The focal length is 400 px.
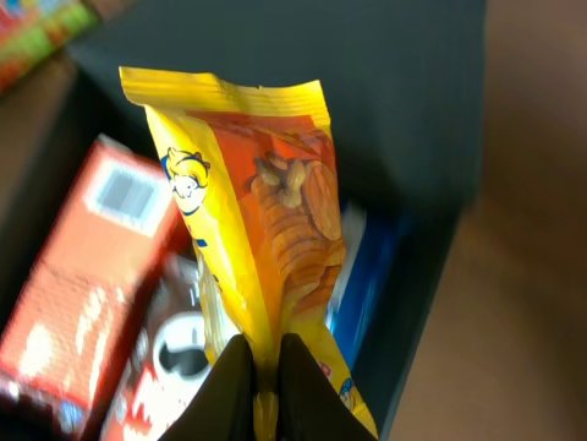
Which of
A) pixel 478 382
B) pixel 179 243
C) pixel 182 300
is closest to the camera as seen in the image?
pixel 182 300

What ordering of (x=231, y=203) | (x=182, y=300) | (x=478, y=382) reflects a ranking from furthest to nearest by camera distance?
(x=478, y=382)
(x=182, y=300)
(x=231, y=203)

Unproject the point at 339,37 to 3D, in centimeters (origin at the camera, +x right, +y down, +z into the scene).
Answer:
(2.5, -10.1, 22.1)

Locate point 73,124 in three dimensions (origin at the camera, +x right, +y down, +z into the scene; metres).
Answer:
(-0.113, -0.050, 0.194)

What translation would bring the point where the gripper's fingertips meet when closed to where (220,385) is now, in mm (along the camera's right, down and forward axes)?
(-5, -5, -26)

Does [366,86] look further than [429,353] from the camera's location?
No

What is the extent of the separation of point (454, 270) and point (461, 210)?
0.087 meters

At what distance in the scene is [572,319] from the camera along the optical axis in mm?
255

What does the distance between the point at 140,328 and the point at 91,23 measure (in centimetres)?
20.3

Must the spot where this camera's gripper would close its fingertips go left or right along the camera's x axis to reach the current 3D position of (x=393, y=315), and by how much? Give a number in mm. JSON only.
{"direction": "right", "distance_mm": 55}

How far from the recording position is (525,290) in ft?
0.837

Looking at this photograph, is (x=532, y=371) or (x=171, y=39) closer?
(x=171, y=39)

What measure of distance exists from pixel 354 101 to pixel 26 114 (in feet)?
0.706

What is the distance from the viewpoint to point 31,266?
0.198 m

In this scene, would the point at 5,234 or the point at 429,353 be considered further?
the point at 429,353

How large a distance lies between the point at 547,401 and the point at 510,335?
0.042 metres

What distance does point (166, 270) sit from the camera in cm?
18.7

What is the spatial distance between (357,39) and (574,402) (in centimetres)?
24.6

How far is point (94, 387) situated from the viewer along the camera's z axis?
0.181 metres

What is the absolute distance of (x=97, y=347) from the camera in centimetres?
18.2

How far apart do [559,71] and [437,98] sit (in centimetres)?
13.1

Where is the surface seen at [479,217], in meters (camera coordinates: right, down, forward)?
(0.117, -0.002, 0.260)

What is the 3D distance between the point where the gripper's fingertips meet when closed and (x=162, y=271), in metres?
0.112

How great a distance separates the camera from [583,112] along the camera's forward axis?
27.3 cm

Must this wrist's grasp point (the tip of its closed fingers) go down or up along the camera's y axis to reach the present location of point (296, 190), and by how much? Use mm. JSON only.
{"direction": "up", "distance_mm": 41}

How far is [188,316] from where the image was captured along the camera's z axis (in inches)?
6.83

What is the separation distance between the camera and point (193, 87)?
0.090 m
